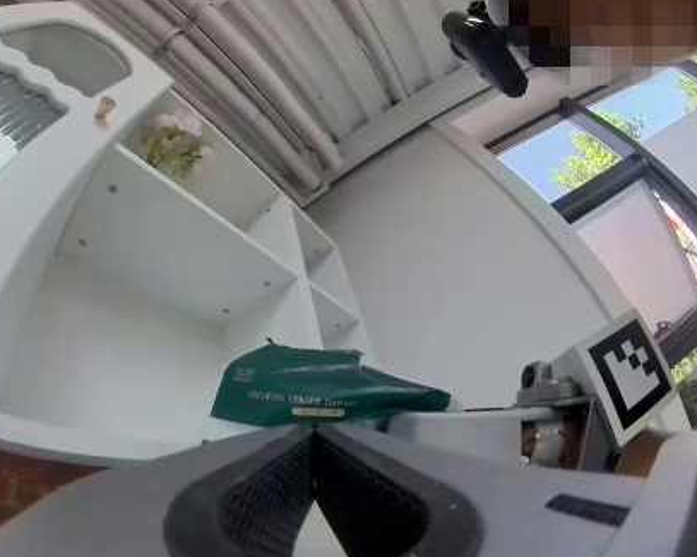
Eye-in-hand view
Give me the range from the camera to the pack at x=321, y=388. 153 mm.
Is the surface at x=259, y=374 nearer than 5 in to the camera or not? No.
